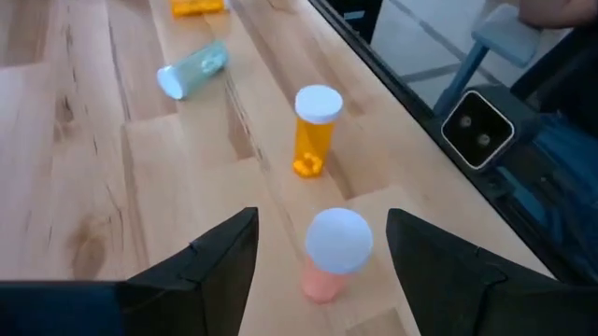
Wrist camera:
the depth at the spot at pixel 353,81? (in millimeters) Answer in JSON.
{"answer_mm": 285}

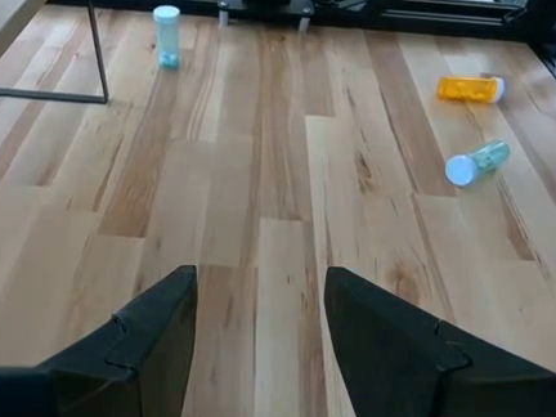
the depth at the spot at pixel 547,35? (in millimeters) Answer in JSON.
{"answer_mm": 595}

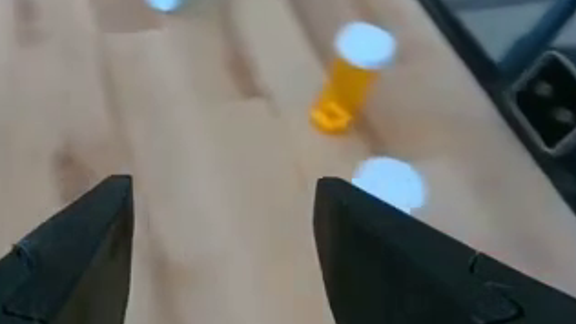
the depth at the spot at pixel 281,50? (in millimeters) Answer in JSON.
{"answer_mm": 366}

